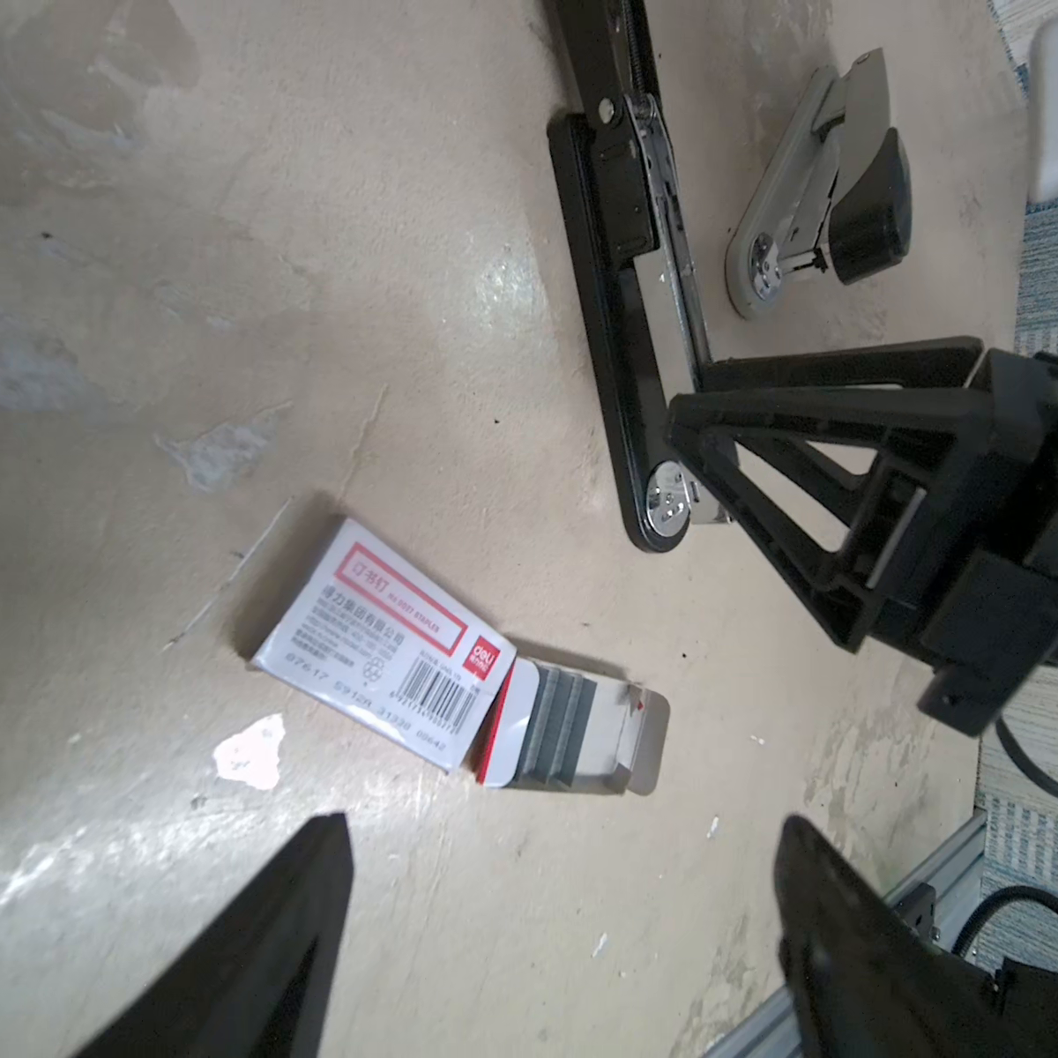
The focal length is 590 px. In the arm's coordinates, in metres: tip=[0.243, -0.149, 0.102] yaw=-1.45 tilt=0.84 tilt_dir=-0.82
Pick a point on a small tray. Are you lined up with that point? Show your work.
Small tray: at (647, 741)
Spot straight below the gripper: (345, 719)
Gap right in the picture: about 0.123 m
Gap up in the picture: about -0.037 m
Picture right, in the arm's axes = (cos(yaw), sin(yaw)) = (cos(-1.45), sin(-1.45)) = (0.121, -0.993)
Picture up, in the arm's axes = (-sin(yaw), cos(yaw)) = (0.993, 0.121)
Move = gap right * picture right + gap up * picture up = 0.123 * (0.121, -0.993) + (-0.037) * (0.993, 0.121) = (-0.022, -0.127) m
Goal = tip + move = (0.243, -0.149) + (-0.022, -0.127) = (0.221, -0.276) m
Length of the move = sqrt((-0.022)^2 + (-0.127)^2) = 0.129 m
Lined up (within 0.02 m)? 0.129 >= 0.02, so no
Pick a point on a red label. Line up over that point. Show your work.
Red label: at (483, 659)
Spot straight below the gripper: (345, 719)
Gap right in the picture: about 0.042 m
Gap up in the picture: about 0.008 m
Picture right, in the arm's axes = (cos(yaw), sin(yaw)) = (cos(-1.45), sin(-1.45)) = (0.121, -0.993)
Picture up, in the arm's axes = (-sin(yaw), cos(yaw)) = (0.993, 0.121)
Move = gap right * picture right + gap up * picture up = 0.042 * (0.121, -0.993) + 0.008 * (0.993, 0.121) = (0.013, -0.041) m
Goal = tip + move = (0.243, -0.149) + (0.013, -0.041) = (0.256, -0.190) m
Length of the move = sqrt(0.013^2 + (-0.041)^2) = 0.043 m
Lined up before moving (within 0.02 m)? 0.043 >= 0.02, so no
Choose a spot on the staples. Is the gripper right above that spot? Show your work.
Staples: at (566, 724)
Spot straight below the gripper: (345, 719)
Gap right in the picture: about 0.082 m
Gap up in the picture: about -0.022 m
Picture right, in the arm's axes = (cos(yaw), sin(yaw)) = (cos(-1.45), sin(-1.45)) = (0.121, -0.993)
Picture up, in the arm's axes = (-sin(yaw), cos(yaw)) = (0.993, 0.121)
Move = gap right * picture right + gap up * picture up = 0.082 * (0.121, -0.993) + (-0.022) * (0.993, 0.121) = (-0.012, -0.084) m
Goal = tip + move = (0.243, -0.149) + (-0.012, -0.084) = (0.231, -0.233) m
Length of the move = sqrt((-0.012)^2 + (-0.084)^2) = 0.085 m
Lined up (within 0.02 m)? 0.085 >= 0.02, so no
